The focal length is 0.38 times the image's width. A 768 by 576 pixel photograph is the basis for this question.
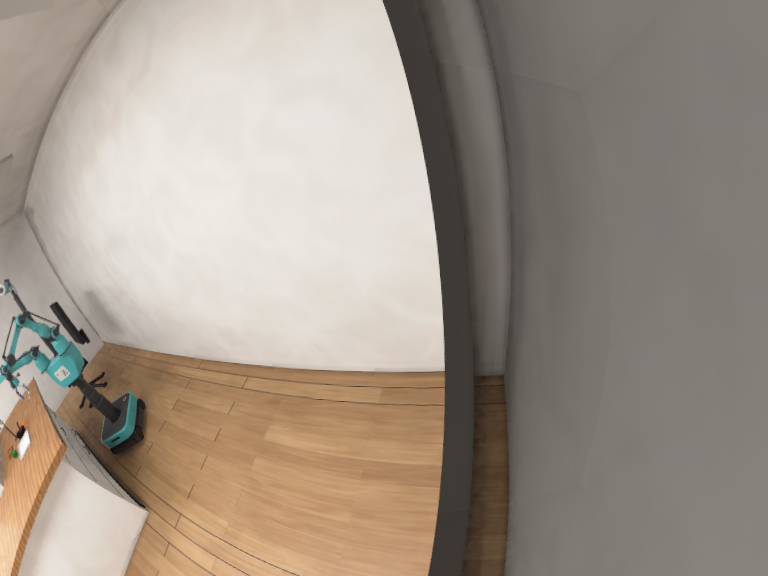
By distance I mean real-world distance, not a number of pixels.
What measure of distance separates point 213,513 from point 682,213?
228.6 centimetres

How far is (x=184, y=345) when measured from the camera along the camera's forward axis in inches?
96.88

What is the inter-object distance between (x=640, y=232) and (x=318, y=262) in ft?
4.568

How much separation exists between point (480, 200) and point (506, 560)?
5.266 feet

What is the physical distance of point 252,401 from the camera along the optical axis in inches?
77.58

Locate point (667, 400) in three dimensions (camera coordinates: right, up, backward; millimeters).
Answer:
(266, -106, -163)

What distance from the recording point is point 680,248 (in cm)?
15.1

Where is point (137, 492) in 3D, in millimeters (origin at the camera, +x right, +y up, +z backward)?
(-2002, -1661, -1304)

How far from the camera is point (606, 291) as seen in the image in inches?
12.39

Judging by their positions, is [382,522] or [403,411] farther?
[403,411]

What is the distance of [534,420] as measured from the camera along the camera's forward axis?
2.496 feet

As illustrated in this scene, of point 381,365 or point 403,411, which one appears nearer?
point 403,411

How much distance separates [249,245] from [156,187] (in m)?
0.783

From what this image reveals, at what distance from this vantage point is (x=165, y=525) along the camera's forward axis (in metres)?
1.107

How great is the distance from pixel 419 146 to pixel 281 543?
206.1 cm

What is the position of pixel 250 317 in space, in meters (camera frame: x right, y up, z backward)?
(-0.938, -0.207, -1.881)

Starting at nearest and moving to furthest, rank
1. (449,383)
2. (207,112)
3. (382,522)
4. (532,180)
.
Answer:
(449,383) → (532,180) → (207,112) → (382,522)

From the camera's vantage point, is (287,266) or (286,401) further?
(286,401)

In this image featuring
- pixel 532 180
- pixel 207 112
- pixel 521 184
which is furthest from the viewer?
pixel 207 112

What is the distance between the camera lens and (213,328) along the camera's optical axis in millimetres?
2098

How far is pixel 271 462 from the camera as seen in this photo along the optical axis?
1.522m

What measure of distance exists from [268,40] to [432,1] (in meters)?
0.657

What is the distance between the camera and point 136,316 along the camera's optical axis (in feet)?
7.939
